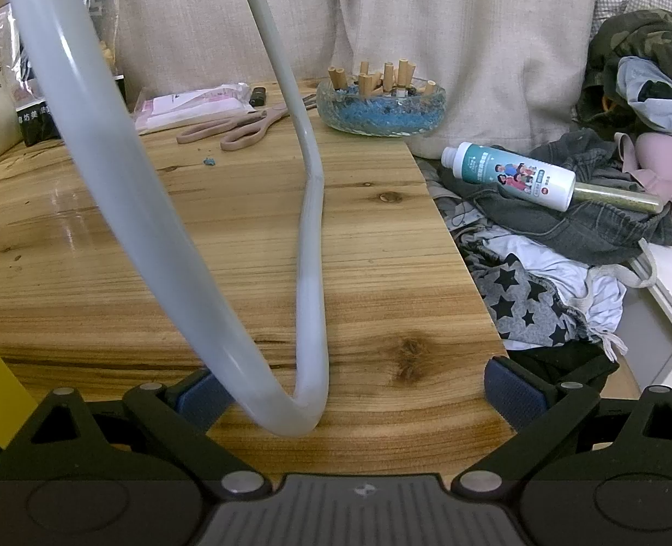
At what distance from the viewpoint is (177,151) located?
0.38 meters

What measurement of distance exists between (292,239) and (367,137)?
18.3 cm

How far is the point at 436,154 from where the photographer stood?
21.56 inches

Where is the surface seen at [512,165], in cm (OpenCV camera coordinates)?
(19.3, -11.9, 40.6)

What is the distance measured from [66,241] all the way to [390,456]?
274mm

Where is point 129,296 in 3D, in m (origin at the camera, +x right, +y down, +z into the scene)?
(-0.118, 0.013, 0.210)

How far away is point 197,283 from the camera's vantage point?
0.258 ft

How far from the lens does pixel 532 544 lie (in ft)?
0.13

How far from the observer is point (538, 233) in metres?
0.40

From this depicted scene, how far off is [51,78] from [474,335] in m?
0.18

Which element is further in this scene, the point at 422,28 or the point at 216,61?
the point at 216,61

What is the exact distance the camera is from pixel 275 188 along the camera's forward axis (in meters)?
0.30

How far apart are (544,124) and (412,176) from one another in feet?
1.40

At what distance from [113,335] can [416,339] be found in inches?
5.98

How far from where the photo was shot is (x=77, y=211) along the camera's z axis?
0.974 feet

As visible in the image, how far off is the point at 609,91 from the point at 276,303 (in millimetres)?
632

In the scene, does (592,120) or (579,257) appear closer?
(579,257)

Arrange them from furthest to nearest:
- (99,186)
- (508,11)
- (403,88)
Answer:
1. (508,11)
2. (403,88)
3. (99,186)

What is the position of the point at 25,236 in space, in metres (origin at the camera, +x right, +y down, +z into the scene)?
(-0.269, -0.031, 0.274)

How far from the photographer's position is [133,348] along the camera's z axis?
180 millimetres

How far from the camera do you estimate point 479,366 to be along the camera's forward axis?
165 mm

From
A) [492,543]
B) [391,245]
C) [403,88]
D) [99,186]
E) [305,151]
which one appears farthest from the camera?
[403,88]

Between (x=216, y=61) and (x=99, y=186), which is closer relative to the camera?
(x=99, y=186)
